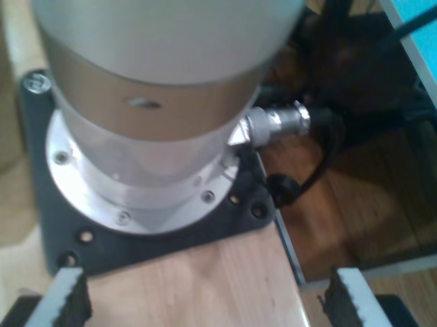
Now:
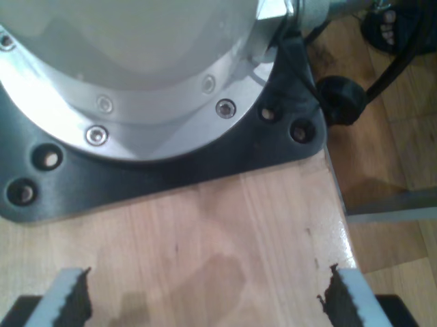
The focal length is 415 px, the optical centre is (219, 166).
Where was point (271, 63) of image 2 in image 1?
[235, 166]
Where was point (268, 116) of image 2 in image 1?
[235, 200]
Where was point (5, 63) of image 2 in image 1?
[60, 171]
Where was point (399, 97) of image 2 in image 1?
[343, 178]
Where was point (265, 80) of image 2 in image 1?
[232, 177]
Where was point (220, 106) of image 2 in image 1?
[205, 196]
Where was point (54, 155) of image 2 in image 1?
[89, 233]
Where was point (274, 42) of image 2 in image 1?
[237, 154]
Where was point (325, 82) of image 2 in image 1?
[271, 177]
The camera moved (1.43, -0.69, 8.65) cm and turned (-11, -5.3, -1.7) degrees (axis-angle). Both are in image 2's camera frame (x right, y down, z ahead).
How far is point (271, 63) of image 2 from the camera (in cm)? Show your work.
Match in image 1: (235, 166)
Lens distortion: small
Corrected for the turn = (235, 166) rotated by (11, 5.3, 1.7) degrees = (276, 86)
Parallax in y = 86 - 63 = 23 px
Pixels from centre = 86 - 166 = -80 px
Depth = (focal length · move down - pixels from centre · move ahead) / parallax = (415 · (-0.69) - (-80) · 8.65) / 23 = (-286.35 - (-692)) / 23 = 405.65 / 23 = 17.6 cm
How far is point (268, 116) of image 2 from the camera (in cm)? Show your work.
Match in image 1: (235, 200)
Lens distortion: small
Corrected for the turn = (235, 200) rotated by (11, 5.3, 1.7) degrees = (274, 121)
Parallax in x = 274 - 268 = 6 px, too small to triangulate
Depth by eye ≈ 19.3 cm
